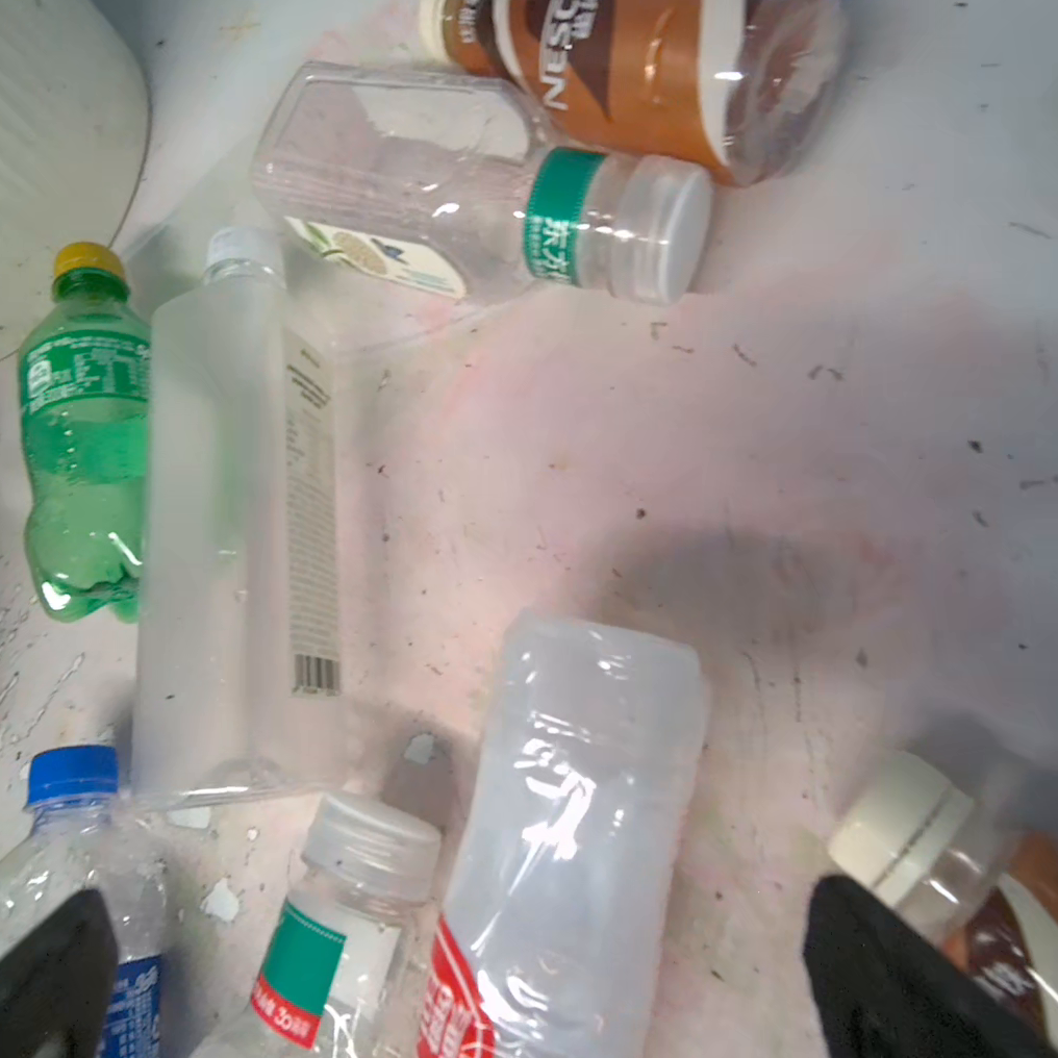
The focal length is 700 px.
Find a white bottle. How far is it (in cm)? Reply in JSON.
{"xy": [582, 783], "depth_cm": 17.0}
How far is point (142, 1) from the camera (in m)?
0.43
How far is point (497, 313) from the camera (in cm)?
27.6
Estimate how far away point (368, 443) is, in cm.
28.6
